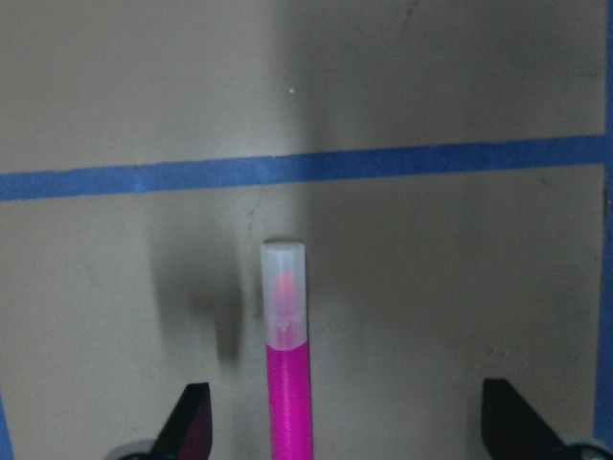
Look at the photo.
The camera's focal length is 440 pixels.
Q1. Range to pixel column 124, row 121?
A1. Pixel column 124, row 121 sits about 158 mm away.

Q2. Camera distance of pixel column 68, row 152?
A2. About 161 mm.

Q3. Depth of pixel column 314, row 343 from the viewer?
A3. 172 mm or so.

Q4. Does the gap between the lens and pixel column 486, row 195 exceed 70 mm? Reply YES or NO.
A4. YES

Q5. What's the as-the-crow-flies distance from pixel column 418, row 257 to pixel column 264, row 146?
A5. approx 70 mm

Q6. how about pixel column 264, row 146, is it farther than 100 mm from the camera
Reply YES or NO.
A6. YES

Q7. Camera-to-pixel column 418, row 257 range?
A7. It's 165 mm away.

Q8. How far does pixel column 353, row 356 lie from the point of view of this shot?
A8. Roughly 173 mm.

